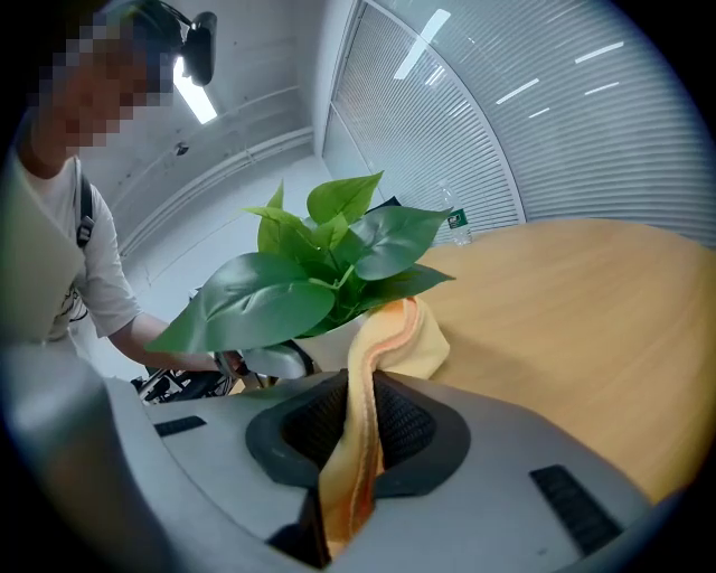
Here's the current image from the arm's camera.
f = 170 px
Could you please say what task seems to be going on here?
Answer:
The gripper seems to be using a cloth to wipe a plant or the table near it.
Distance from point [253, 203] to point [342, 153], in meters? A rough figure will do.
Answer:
1.6
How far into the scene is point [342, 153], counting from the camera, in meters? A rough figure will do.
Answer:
1.6
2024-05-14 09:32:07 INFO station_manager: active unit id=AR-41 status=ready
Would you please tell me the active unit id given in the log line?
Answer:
The active unit id in the log line is AR-41.
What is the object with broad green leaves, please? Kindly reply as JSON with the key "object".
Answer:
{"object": "potted plant"}
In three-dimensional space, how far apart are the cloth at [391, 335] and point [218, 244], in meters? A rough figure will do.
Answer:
3.2
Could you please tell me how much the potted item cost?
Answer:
I can't tell what it cost from the photo.
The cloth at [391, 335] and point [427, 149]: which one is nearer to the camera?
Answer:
cloth at [391, 335]
